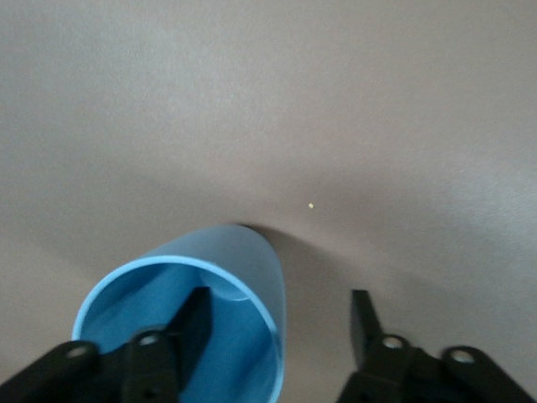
left or right of the jaws: the light-blue cup seen at x=245, y=261
A: left
B: right
Answer: A
Find how much the light-blue cup seen at x=245, y=261 is above or below the end effector axis, per the wrist camera.
A: down 3 centimeters
B: up 3 centimeters
Answer: B
